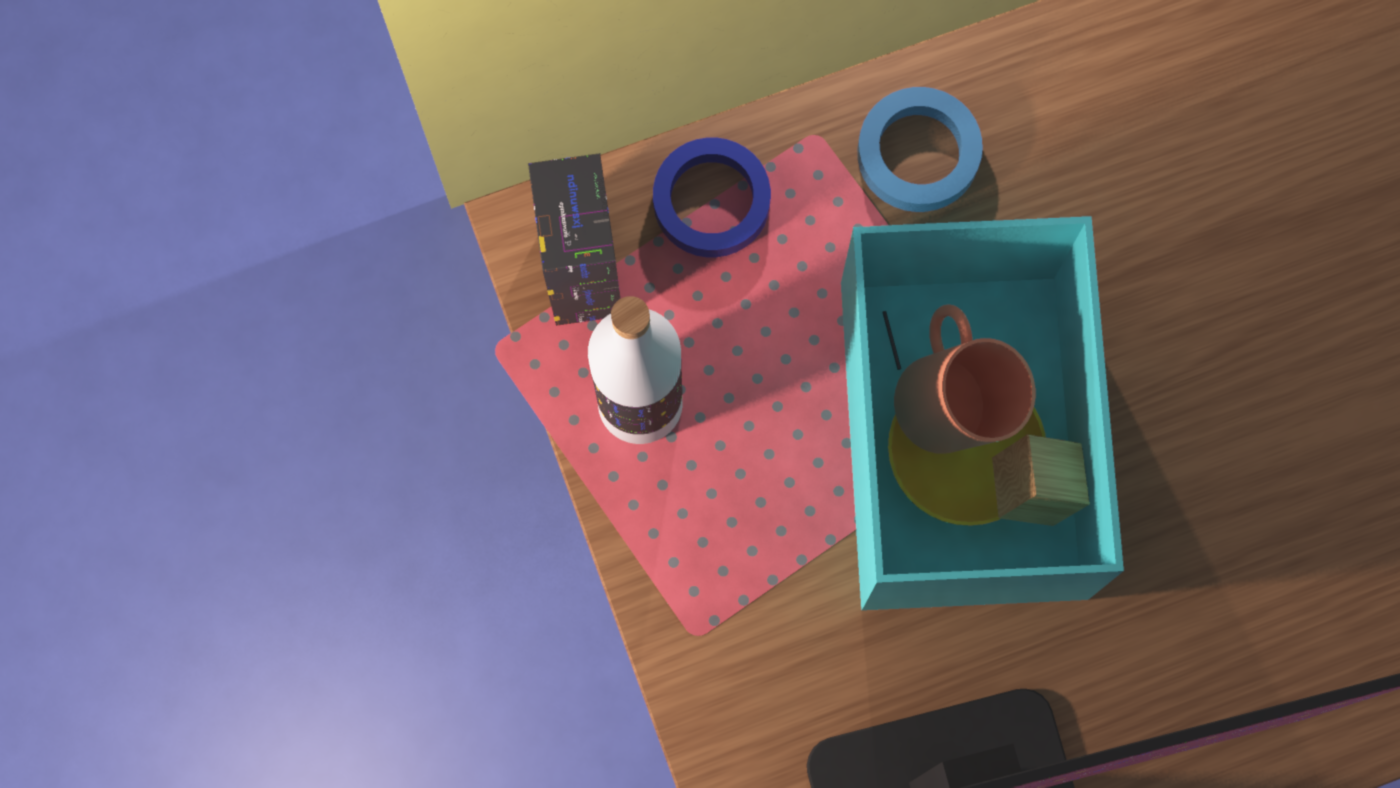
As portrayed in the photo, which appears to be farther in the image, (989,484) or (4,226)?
(4,226)

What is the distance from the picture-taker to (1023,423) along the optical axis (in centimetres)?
186.7

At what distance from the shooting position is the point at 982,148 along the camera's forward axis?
206.1 centimetres

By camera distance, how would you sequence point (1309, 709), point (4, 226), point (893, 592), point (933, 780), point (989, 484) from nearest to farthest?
point (1309, 709) < point (933, 780) < point (893, 592) < point (989, 484) < point (4, 226)

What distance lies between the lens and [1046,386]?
78.94 inches

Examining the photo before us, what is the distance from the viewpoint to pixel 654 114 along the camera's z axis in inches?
112.92

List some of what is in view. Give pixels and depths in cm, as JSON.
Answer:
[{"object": "bottle", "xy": [636, 372], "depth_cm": 178.8}, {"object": "cube", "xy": [1040, 480], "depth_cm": 186.2}]

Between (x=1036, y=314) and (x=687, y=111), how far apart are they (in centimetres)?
98.4

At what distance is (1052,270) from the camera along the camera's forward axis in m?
2.00

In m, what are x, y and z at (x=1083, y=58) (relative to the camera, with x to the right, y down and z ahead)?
(0.358, -0.313, 2.081)

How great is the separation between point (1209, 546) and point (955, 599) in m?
0.24

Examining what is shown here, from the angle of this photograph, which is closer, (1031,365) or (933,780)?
(933,780)

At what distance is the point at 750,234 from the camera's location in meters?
2.02

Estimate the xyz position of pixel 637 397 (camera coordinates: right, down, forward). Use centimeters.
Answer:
(-5.1, 0.3, 181.7)

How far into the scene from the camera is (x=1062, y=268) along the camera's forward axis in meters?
1.98

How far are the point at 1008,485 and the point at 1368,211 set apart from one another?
1.499 ft

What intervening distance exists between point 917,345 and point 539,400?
34.5cm

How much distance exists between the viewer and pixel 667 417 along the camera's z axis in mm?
1934
